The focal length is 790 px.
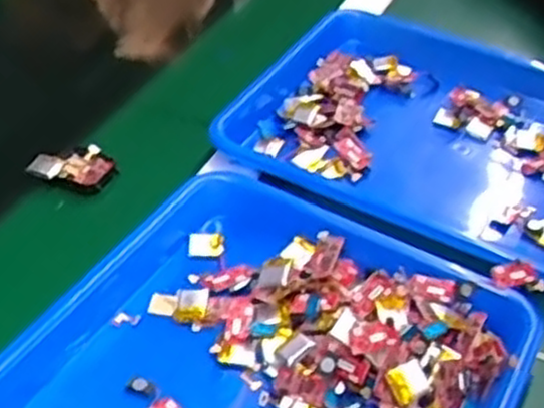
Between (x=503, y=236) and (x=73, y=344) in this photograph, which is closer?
(x=73, y=344)

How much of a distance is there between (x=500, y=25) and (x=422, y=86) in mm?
218

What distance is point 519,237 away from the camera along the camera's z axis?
54.0cm

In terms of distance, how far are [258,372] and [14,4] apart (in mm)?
1044

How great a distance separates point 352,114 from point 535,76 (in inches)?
6.82

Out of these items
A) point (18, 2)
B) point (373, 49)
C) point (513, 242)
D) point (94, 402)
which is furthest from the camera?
point (18, 2)

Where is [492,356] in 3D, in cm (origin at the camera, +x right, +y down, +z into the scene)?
(12.3, 8.5, 43.4)

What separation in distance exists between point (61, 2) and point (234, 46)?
35.1cm

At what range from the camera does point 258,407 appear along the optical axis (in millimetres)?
434

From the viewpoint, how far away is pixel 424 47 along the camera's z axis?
0.696m

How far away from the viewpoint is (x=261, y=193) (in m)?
0.527

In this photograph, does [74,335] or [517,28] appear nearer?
[74,335]

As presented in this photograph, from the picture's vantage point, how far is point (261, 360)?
0.454 metres

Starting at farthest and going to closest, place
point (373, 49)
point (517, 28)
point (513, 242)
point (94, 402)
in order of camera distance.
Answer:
point (517, 28)
point (373, 49)
point (513, 242)
point (94, 402)

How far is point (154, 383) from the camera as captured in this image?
1.450ft

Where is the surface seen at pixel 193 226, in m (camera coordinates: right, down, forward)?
(-0.052, 0.015, 0.537)

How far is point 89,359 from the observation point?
1.495ft

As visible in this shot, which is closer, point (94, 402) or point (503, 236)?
point (94, 402)

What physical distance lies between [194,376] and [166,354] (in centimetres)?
2.4

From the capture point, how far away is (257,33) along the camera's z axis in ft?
5.053

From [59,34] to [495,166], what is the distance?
979mm

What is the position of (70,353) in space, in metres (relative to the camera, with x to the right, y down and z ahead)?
(-0.113, 0.084, 0.457)

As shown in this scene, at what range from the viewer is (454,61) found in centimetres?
69.0
